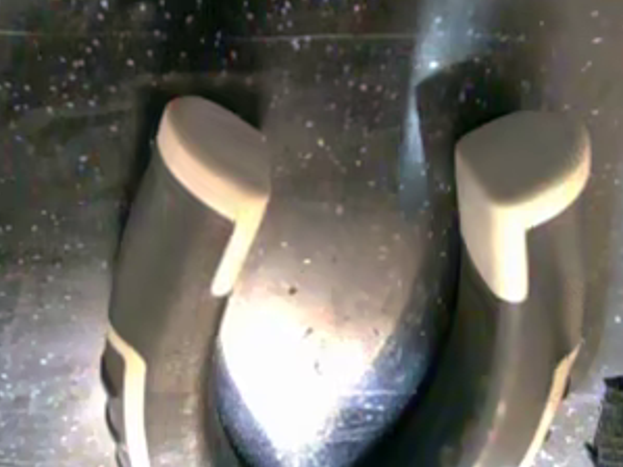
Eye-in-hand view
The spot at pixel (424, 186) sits 0.09 metres from the camera.
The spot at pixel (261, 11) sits 0.07 metres from the camera.
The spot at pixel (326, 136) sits 0.08 metres from the camera.
